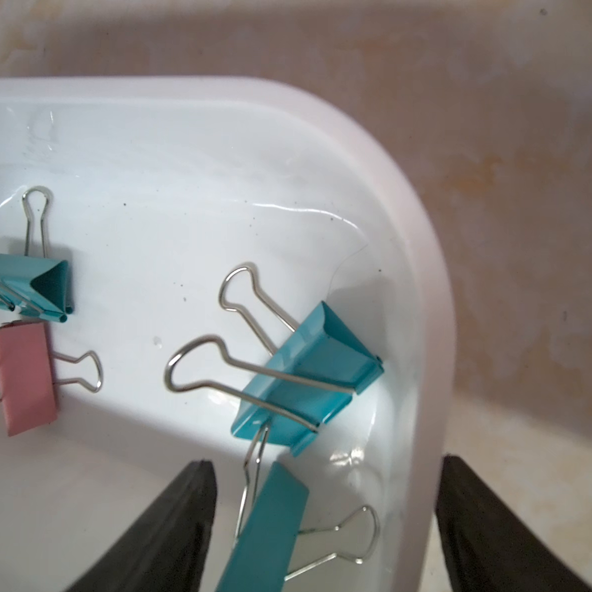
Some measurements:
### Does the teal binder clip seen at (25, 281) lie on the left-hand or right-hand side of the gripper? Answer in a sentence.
Relative to my fingers, the teal binder clip seen at (25, 281) is on my left.

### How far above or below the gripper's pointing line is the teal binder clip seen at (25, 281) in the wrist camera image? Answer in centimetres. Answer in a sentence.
In gripper coordinates, the vertical delta from the gripper's pointing axis to the teal binder clip seen at (25, 281) is 2.1 cm up.

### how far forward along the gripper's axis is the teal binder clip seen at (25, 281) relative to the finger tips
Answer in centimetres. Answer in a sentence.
In the gripper's forward direction, the gap from the tips to the teal binder clip seen at (25, 281) measures 8.5 cm.

